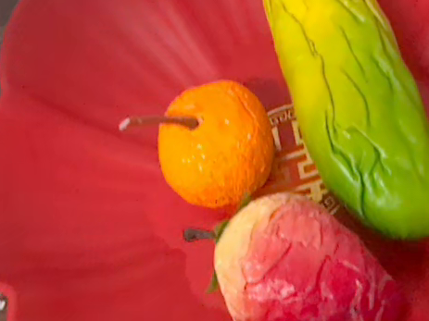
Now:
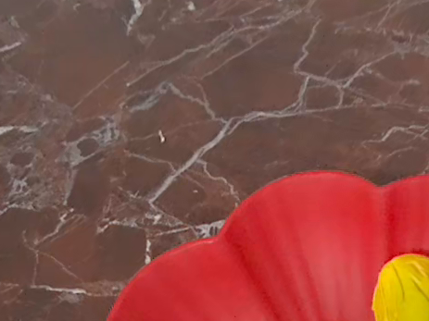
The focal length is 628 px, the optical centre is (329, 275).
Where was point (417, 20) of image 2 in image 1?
out of view
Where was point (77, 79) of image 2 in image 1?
out of view
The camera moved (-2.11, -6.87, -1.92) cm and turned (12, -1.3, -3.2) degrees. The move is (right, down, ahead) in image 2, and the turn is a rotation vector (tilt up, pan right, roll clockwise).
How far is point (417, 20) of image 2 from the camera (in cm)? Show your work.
In image 1: out of view, so can't triangulate
Estimated depth: about 45.7 cm
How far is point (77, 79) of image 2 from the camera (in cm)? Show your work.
In image 1: out of view, so can't triangulate
Estimated depth: about 51.3 cm
